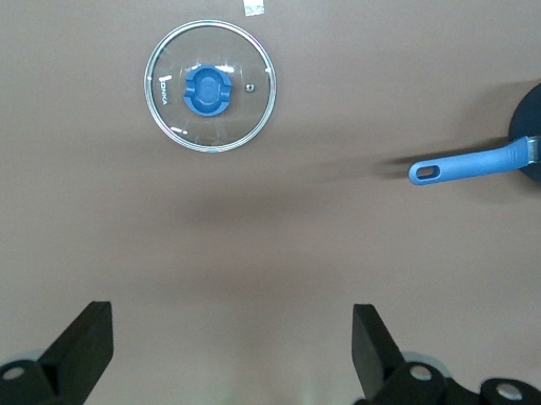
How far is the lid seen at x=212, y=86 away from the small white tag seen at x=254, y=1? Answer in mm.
A straight line from the lid to the small white tag would be 122 mm long.

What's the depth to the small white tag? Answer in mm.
The small white tag sits 511 mm from the camera.

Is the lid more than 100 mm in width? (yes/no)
yes

